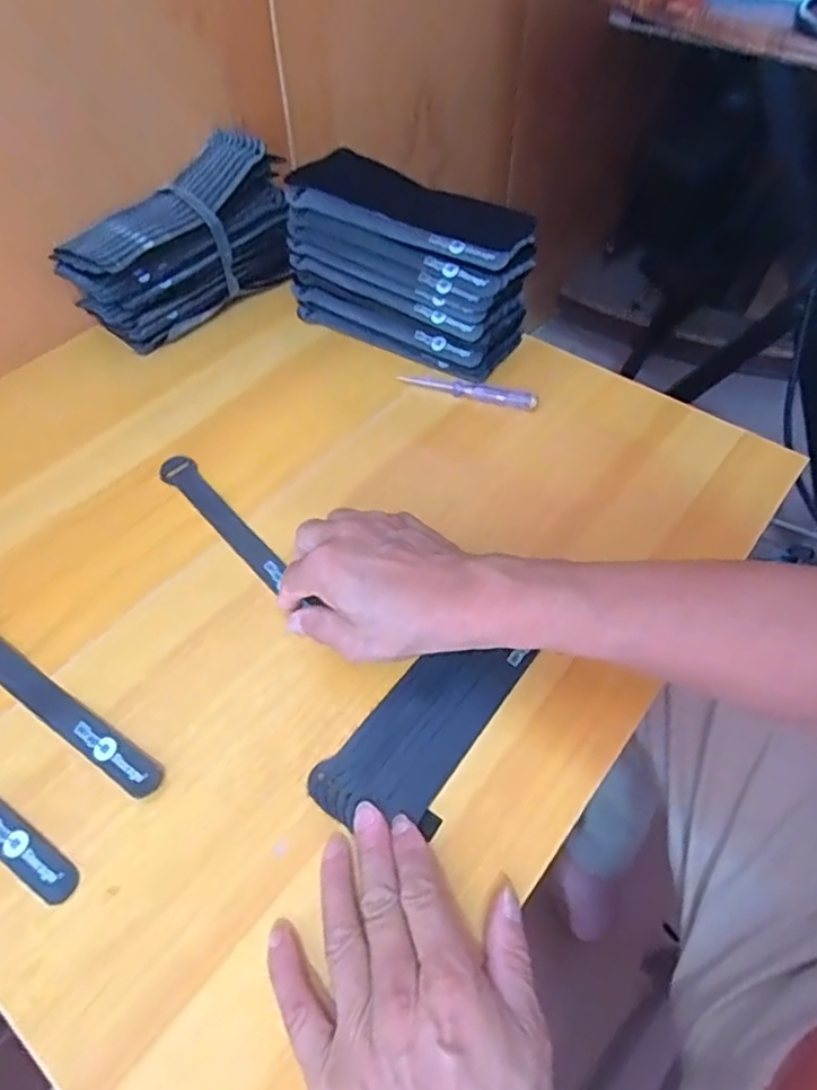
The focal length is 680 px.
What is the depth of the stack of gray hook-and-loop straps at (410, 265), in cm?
58.9
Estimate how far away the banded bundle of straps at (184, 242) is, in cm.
61.1
